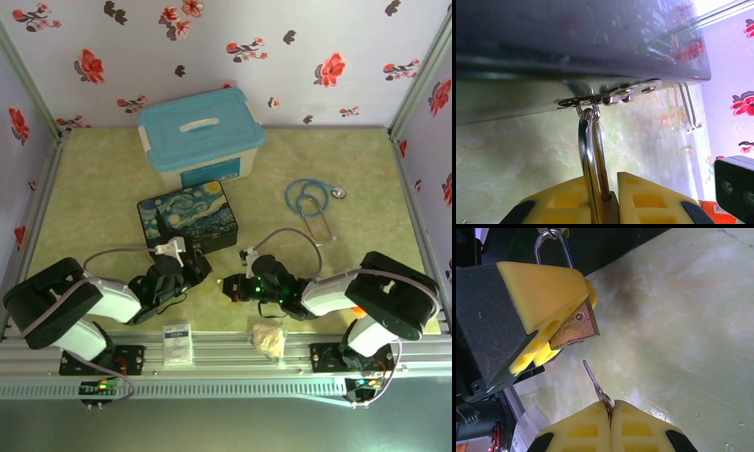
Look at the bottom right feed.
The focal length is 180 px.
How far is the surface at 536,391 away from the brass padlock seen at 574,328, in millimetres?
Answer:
176 mm.
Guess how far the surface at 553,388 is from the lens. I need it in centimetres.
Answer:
20.6 cm.
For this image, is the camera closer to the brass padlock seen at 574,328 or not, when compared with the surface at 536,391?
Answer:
Yes.
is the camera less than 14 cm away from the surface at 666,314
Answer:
Yes.
